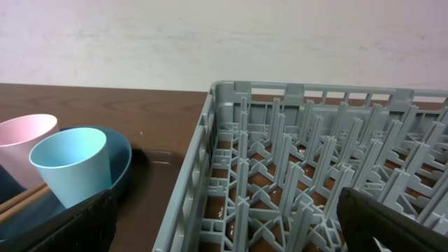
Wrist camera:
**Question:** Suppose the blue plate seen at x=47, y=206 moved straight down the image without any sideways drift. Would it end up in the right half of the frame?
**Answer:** no

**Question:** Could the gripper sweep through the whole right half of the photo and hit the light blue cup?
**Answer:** no

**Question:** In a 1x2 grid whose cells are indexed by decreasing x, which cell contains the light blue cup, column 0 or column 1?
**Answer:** column 1

